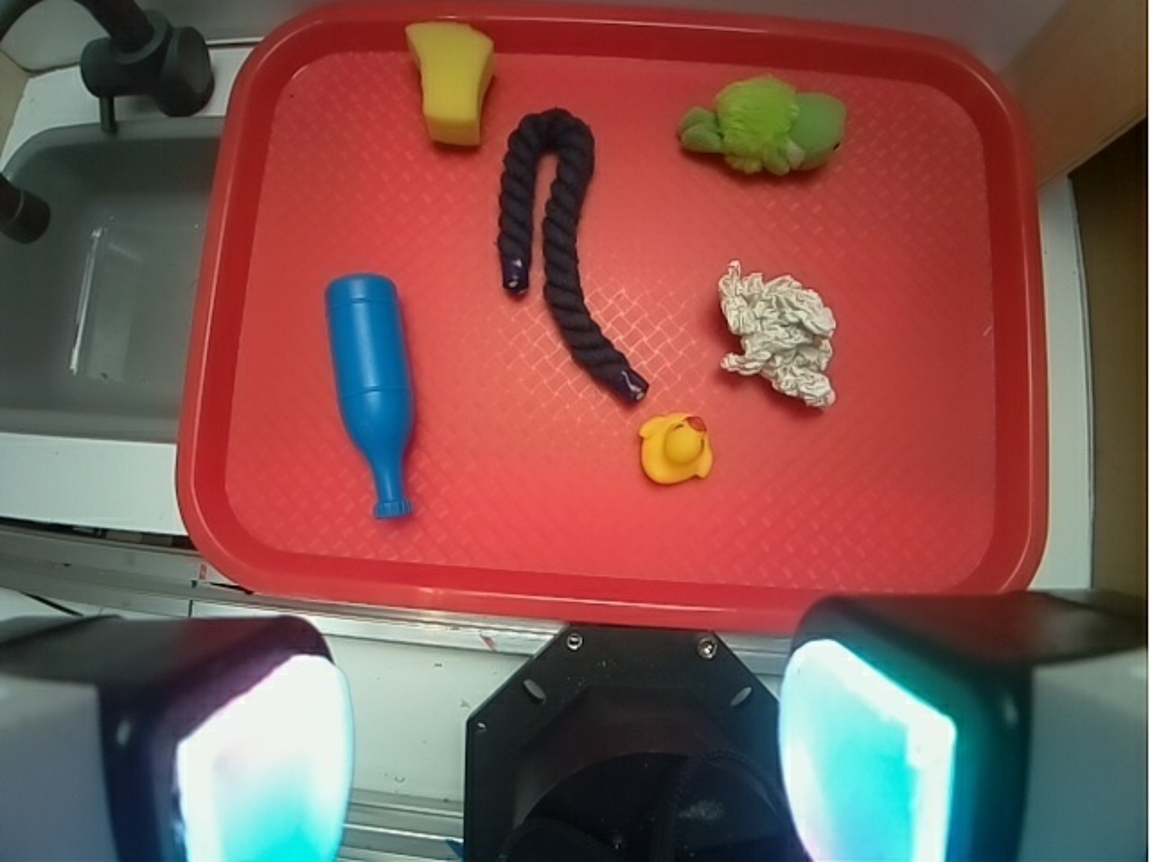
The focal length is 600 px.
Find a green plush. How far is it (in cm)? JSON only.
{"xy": [764, 126], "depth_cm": 27.8}
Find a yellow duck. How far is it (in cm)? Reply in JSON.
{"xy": [678, 451], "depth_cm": 27.7}
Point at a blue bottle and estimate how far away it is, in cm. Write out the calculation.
Location: (372, 388)
Endpoints: (358, 276), (392, 518)
Span in pixels = sqrt((392 - 358)^2 + (518 - 276)^2) = 244 px
True span: about 11.3 cm
Depth = focal length * true span / span in pixels = 600 * 11.3 / 244 = 27.8 cm
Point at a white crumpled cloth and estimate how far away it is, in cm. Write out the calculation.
Location: (782, 334)
Endpoints: (734, 334), (832, 334)
Span in pixels = 832 - 734 = 98 px
True span: about 4.3 cm
Depth = focal length * true span / span in pixels = 600 * 4.3 / 98 = 26.3 cm
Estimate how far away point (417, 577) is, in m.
0.286
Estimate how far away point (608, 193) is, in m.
0.307
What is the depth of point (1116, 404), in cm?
28.1
